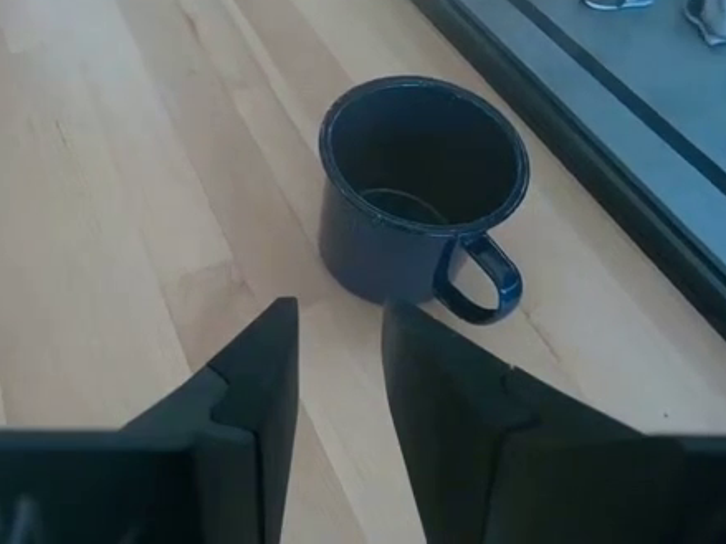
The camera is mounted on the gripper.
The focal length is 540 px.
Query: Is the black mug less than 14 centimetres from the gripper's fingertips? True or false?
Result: false
